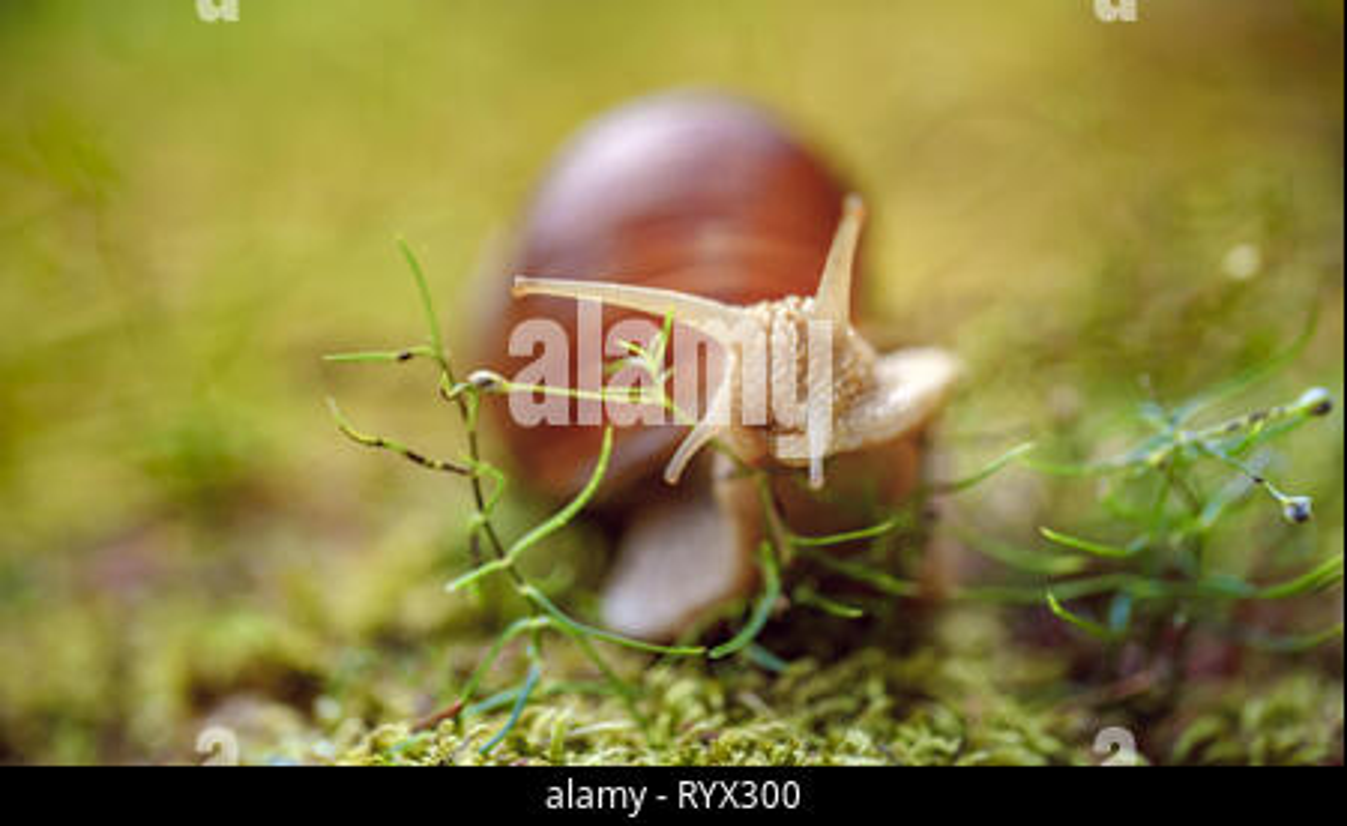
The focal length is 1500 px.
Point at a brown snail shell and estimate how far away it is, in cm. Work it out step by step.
Location: (663, 234)
Edge pixels: (507, 444), (764, 112)
Span in pixels = √((764 - 507)² + (444 - 112)²) = 420 px
Real span ≈ 4.1 cm
Depth = focal length × real span / span in pixels = 1500 × 4.1 / 420 = 14.6 cm
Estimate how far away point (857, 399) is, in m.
0.115
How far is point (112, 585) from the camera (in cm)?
15.8
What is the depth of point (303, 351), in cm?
19.1
